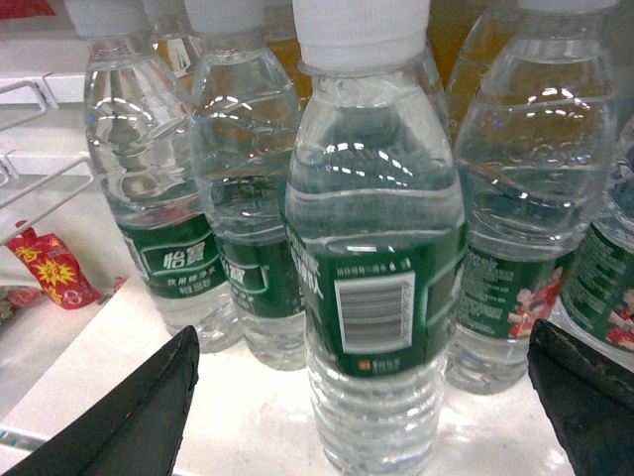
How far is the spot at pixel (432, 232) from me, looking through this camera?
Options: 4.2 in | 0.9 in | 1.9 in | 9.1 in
4.2 in
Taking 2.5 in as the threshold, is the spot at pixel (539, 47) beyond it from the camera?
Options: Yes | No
Yes
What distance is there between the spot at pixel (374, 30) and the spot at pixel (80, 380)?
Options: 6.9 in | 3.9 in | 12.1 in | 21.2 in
12.1 in
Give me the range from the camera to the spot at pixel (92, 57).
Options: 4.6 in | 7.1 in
7.1 in
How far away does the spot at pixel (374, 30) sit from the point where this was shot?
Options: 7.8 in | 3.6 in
3.6 in
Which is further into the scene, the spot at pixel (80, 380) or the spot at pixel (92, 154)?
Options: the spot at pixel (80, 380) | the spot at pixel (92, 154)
the spot at pixel (80, 380)
